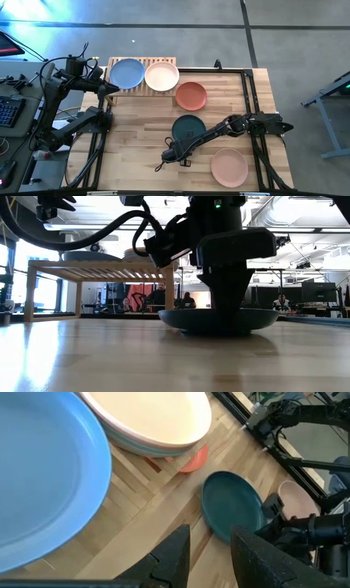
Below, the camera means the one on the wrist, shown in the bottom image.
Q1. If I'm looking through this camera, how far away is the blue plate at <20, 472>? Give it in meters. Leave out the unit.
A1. 0.203

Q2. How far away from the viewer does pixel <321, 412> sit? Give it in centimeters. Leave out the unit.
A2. 54.3

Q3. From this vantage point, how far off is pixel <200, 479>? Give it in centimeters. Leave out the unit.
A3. 56.9

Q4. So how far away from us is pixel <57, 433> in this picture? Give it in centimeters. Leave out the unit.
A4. 22.9

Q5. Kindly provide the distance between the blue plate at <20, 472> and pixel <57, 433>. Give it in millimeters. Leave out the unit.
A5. 50

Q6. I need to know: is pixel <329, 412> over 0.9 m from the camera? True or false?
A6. False.

